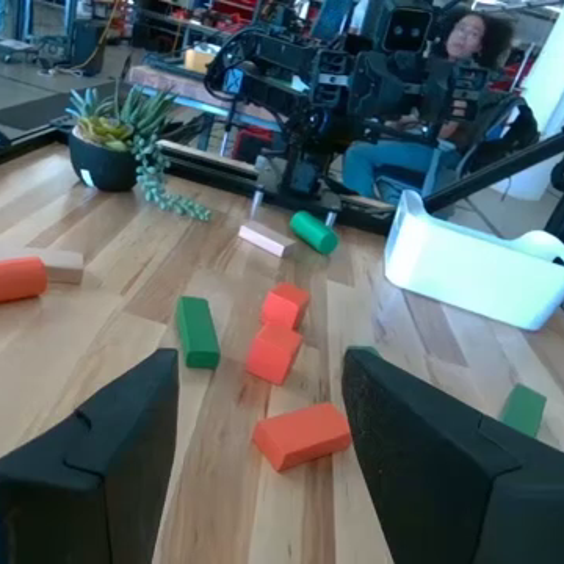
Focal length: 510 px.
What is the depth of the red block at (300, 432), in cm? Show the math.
True span ~ 3.0 cm
Edges: (294, 412), (310, 460)
Apparent span = sqrt((310 - 294)**2 + (460 - 412)**2) = 51 px
Depth = focal length * true span / apparent span = 510 * 3.0 / 51 = 30.0 cm
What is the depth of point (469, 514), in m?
0.066
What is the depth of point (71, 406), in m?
0.306
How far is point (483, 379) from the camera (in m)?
0.448
